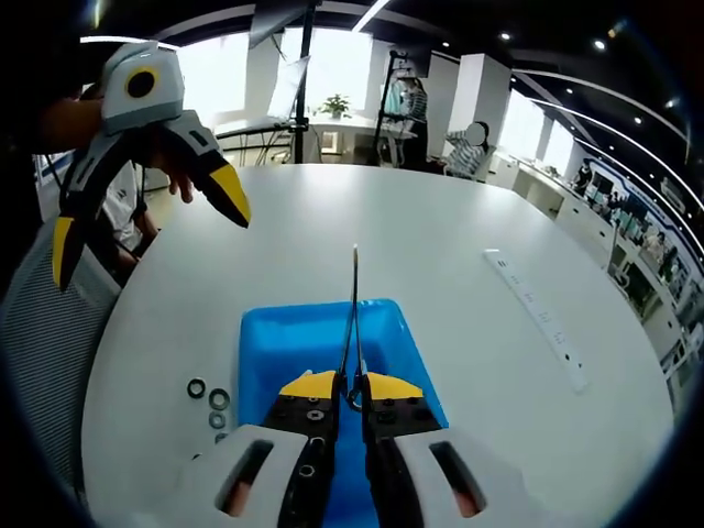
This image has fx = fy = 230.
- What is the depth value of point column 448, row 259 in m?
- 0.335 m
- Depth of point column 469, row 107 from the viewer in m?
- 2.892 m
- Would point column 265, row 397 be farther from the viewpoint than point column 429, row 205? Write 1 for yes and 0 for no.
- 0
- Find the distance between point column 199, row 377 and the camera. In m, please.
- 0.155 m
